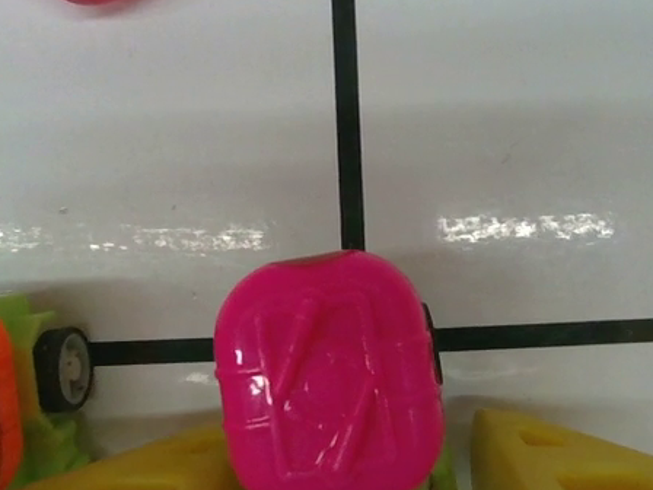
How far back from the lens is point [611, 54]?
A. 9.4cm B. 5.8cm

A. 9.4cm

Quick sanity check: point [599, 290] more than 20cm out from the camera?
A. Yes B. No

B. No

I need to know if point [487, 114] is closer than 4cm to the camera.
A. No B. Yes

A. No

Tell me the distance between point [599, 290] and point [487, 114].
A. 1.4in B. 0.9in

A. 1.4in

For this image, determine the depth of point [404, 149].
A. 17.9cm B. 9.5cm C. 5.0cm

B. 9.5cm

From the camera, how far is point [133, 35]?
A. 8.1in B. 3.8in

B. 3.8in

